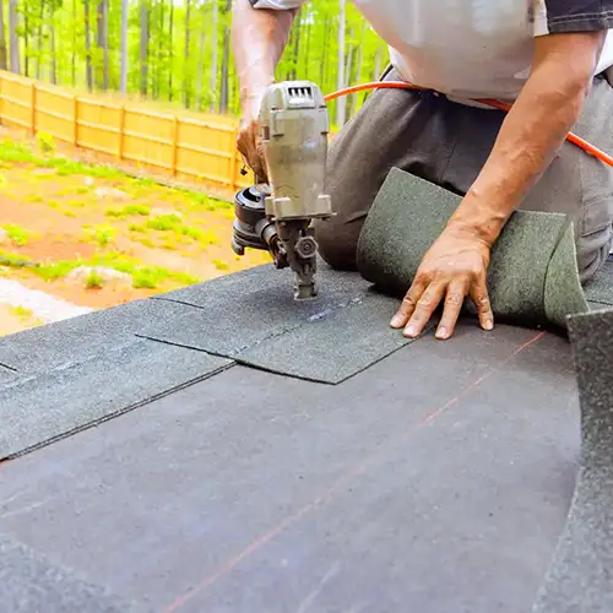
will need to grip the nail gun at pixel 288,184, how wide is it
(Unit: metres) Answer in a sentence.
From the image, the width of the nail gun at pixel 288,184 is estimated at 0.104 metres.
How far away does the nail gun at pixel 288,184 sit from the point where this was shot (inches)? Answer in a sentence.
The depth of the nail gun at pixel 288,184 is 58.5 inches.
